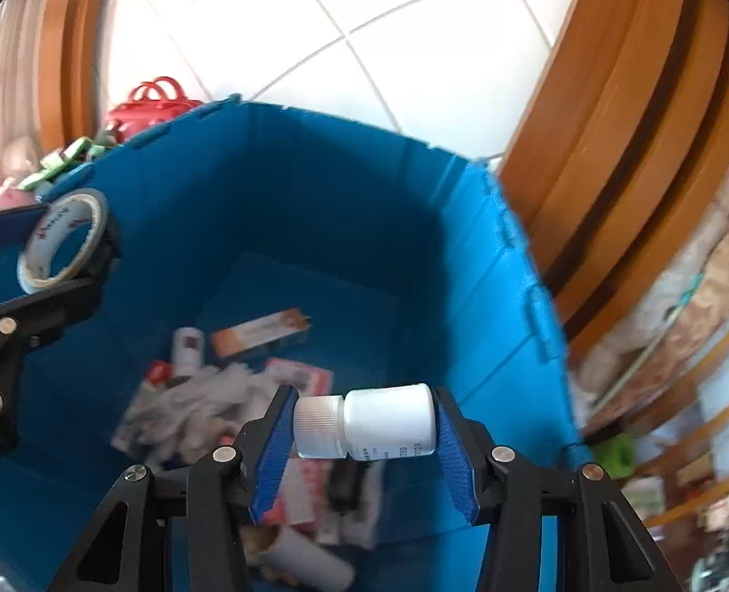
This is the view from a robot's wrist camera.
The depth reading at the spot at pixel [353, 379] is 17.6 inches.
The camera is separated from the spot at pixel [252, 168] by 18.1 inches.
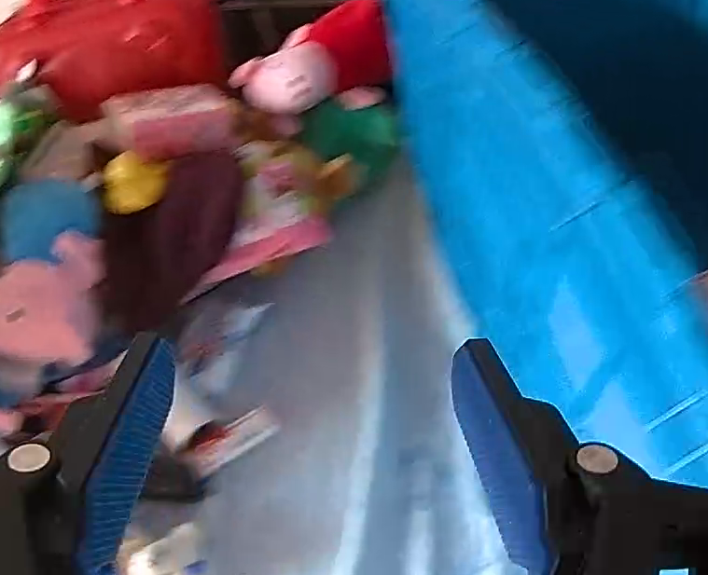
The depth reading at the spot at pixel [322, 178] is 22.0 inches.
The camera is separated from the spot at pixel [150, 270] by 18.5 inches.
